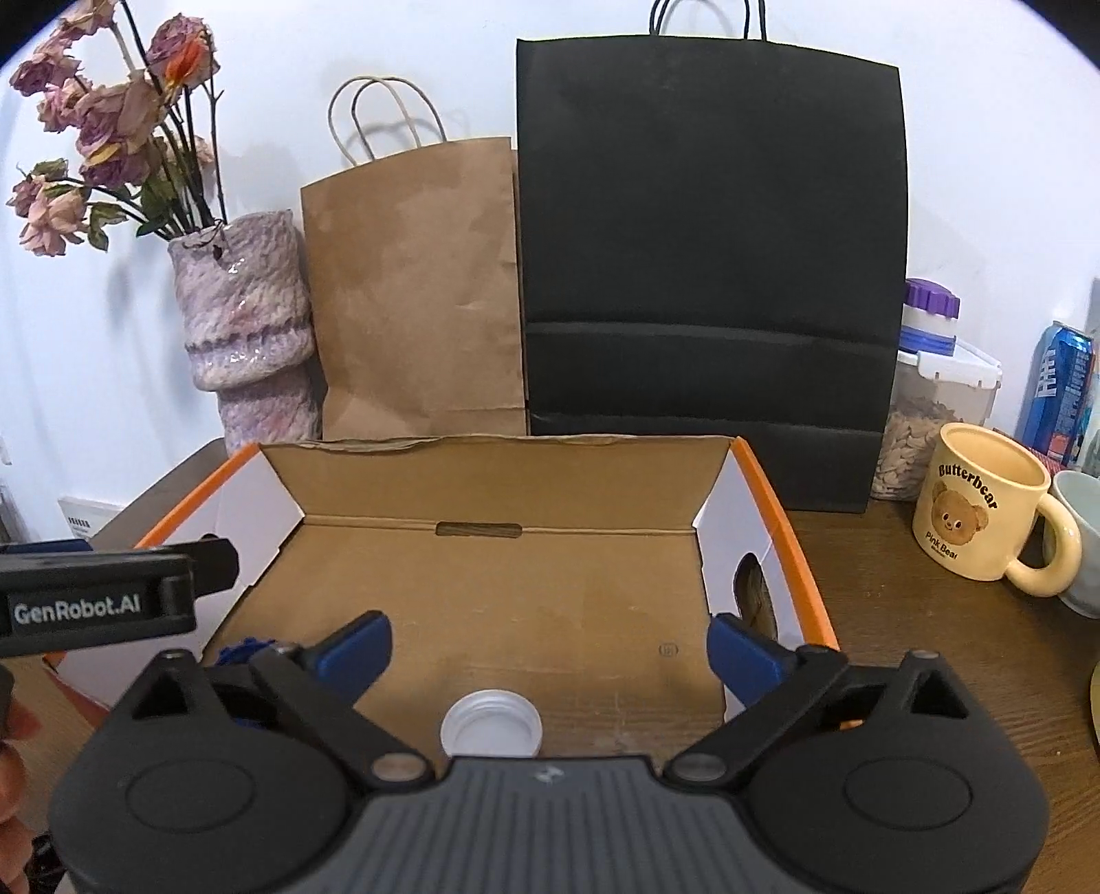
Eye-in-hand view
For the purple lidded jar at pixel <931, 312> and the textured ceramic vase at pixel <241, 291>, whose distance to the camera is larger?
the textured ceramic vase
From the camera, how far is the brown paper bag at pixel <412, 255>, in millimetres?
~365 millimeters
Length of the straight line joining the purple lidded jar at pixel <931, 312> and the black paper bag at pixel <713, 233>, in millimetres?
~171 millimeters
